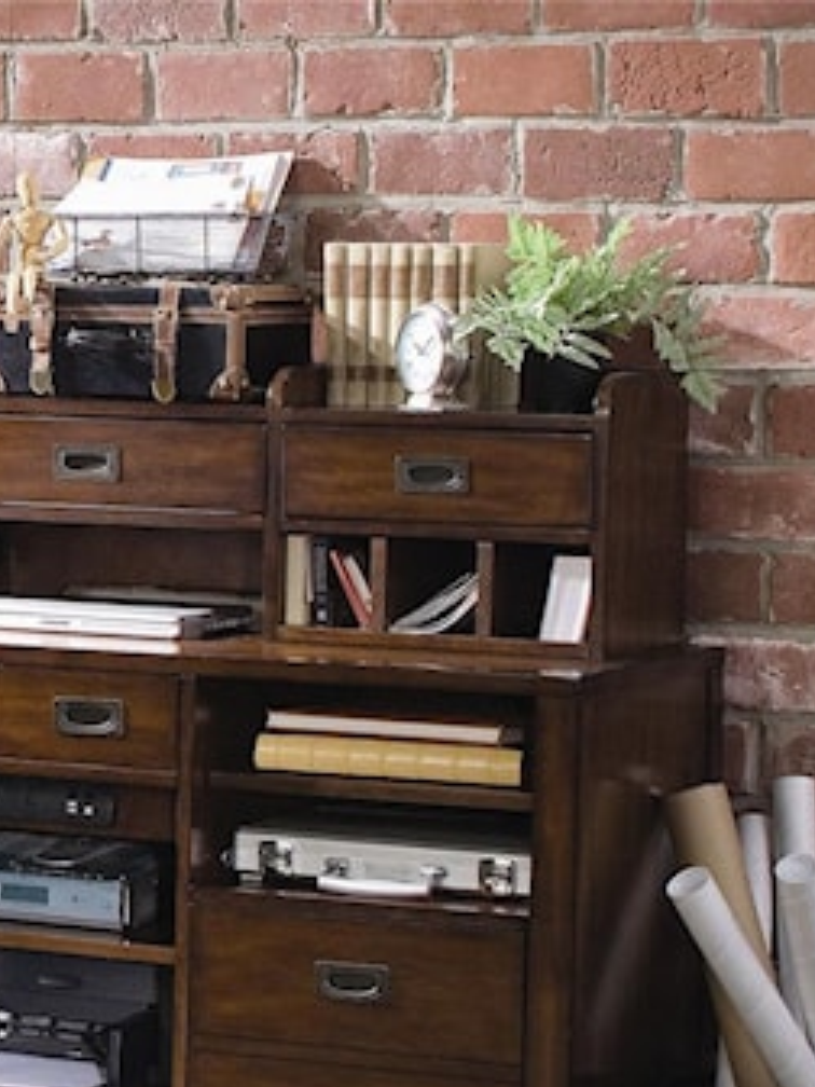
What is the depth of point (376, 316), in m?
6.483
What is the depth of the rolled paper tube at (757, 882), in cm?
632.6
